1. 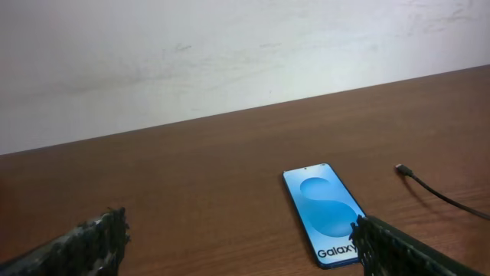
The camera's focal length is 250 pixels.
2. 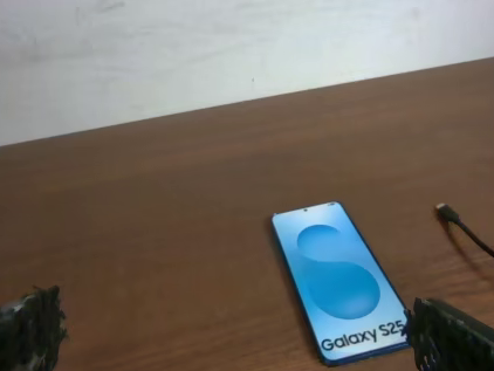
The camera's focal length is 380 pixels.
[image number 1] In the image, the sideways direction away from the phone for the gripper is left.
